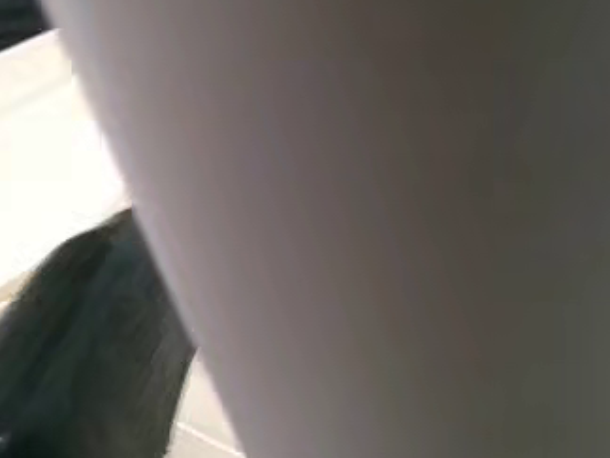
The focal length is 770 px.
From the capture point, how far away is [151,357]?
0.074 metres

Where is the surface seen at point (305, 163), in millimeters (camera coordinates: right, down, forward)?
(0, -4, 47)

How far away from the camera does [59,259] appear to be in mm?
77

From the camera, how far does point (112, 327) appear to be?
7.1 cm

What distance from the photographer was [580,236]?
0.046 metres

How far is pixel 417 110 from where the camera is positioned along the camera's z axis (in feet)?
0.141

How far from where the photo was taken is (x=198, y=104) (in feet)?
0.164

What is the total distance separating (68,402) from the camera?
65 mm

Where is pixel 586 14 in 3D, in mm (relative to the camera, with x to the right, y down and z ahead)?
(15, -12, 39)

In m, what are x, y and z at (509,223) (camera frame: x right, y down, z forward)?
(0.013, 0.000, 0.046)

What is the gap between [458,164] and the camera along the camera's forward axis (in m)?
0.044

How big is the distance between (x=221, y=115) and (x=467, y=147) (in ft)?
0.053

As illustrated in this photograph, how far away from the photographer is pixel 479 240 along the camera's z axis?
0.155 feet
